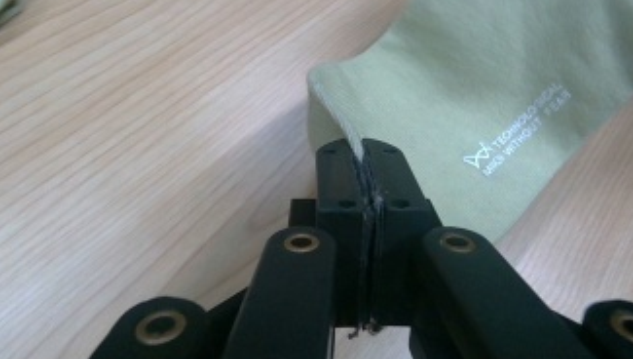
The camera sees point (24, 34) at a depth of 0.172 meters.
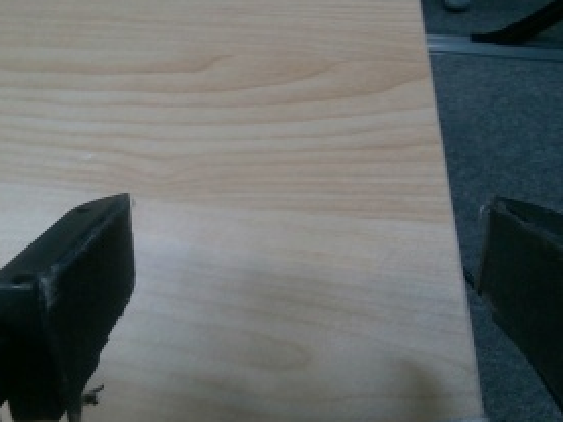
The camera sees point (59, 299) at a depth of 0.065 meters.
